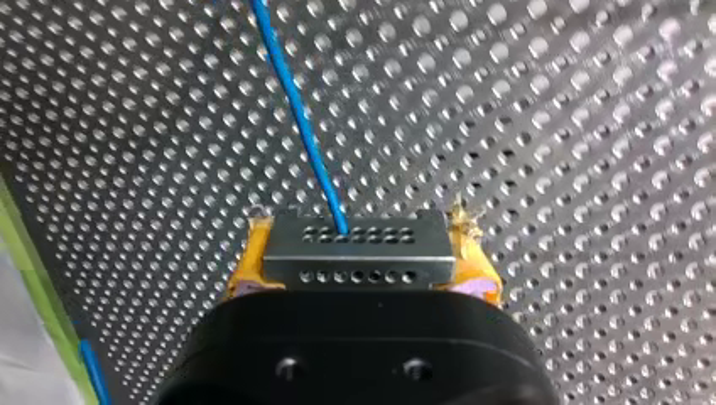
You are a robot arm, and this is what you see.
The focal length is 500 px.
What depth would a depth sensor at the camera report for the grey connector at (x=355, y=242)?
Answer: 11.5 centimeters
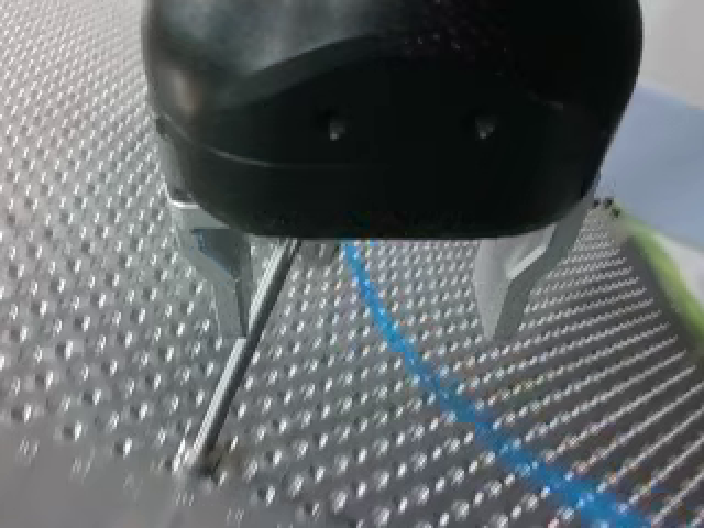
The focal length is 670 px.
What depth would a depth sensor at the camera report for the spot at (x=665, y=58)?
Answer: 131.4 centimeters
